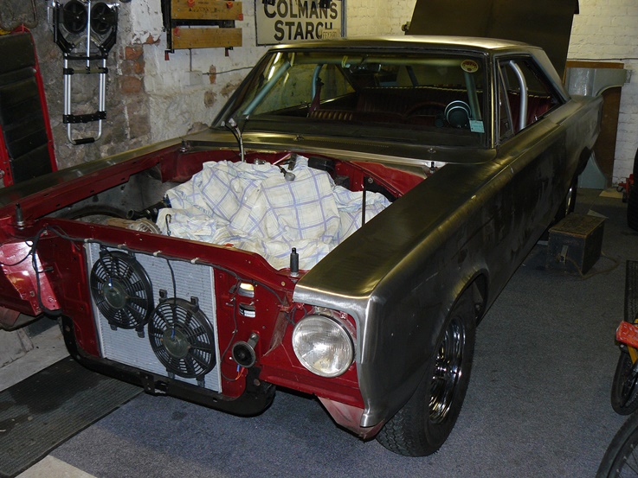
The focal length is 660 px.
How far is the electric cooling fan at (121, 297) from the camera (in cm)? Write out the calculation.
Endpoints: (121, 250), (122, 329)
Actual size: about 26.8 cm
Apparent size = sqrt((122 - 121)^2 + (329 - 250)^2) = 79 px
Depth = focal length * actual size / apparent size = 660 * 26.8 / 79 = 223.9 cm
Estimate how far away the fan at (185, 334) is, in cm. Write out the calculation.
Endpoints: (181, 298), (181, 377)
Actual size: about 26.3 cm
Apparent size = 377 - 298 = 79 px
Depth = focal length * actual size / apparent size = 660 * 26.3 / 79 = 219.7 cm
